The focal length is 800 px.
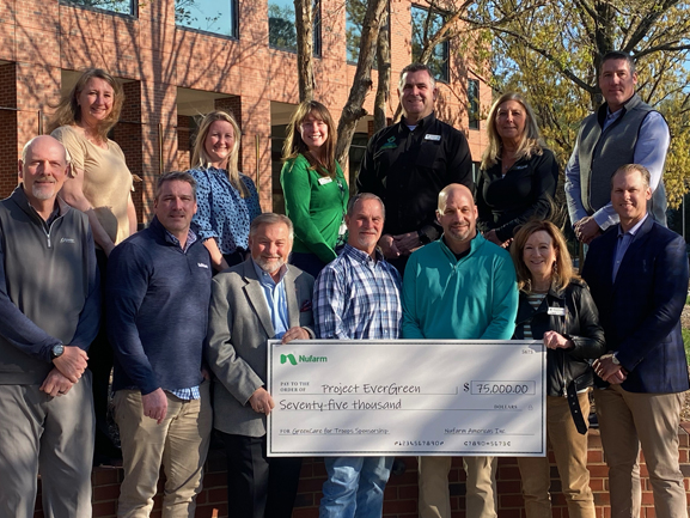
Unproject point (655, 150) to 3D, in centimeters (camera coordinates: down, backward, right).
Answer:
(-65, -479, 187)

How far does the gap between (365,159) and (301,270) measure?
1.27m

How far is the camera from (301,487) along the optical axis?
495 centimetres

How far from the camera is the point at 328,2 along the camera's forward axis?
22.4m

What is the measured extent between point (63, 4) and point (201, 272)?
17280 mm

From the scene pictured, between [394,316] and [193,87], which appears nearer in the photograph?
[394,316]

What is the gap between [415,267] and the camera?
452 cm

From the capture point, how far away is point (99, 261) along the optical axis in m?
4.55

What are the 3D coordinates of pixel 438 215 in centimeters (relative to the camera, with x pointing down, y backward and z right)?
(-25, -464, 54)

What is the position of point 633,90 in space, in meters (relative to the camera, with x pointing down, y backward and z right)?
(-1.06, -5.02, 1.82)

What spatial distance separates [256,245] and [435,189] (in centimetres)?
150

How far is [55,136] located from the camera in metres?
4.49

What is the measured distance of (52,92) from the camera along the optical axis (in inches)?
751

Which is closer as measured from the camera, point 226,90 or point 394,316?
point 394,316

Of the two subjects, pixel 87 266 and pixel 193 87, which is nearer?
pixel 87 266

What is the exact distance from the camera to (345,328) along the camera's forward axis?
4.39m

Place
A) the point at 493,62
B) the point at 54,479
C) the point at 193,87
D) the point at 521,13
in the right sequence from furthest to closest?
the point at 193,87
the point at 493,62
the point at 521,13
the point at 54,479

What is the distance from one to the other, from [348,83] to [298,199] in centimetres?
2124

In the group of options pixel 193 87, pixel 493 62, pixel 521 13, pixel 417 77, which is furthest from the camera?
pixel 193 87

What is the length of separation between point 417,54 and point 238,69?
6.66 m

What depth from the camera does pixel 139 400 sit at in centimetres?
408

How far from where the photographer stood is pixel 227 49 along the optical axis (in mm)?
22521

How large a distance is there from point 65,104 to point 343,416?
2422mm
